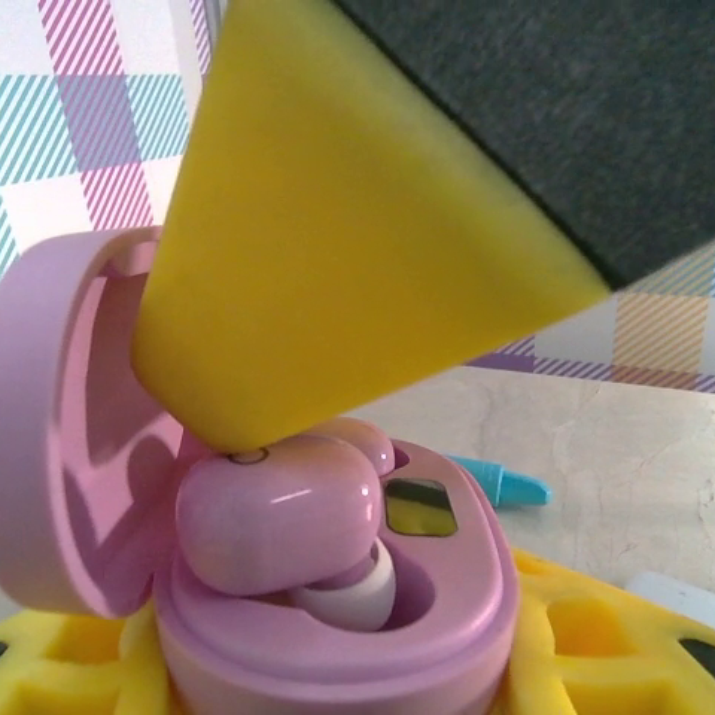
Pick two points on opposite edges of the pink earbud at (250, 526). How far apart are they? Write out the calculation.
Actual size ≈ 1.9 cm
Edges: (178, 527), (380, 525)
Size in the image = sqrt((380 - 178)^2 + (527 - 525)^2) = 202 px
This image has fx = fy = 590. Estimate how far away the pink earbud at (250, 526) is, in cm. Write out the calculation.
Depth = focal length * actual size / size in the image = 590 * 1.9 / 202 = 5.5 cm
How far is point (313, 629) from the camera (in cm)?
5.0
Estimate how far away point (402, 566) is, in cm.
6.4
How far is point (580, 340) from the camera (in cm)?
69.1
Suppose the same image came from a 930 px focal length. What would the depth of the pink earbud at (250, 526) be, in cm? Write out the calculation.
Depth = focal length * actual size / size in the image = 930 * 1.9 / 202 = 8.7 cm
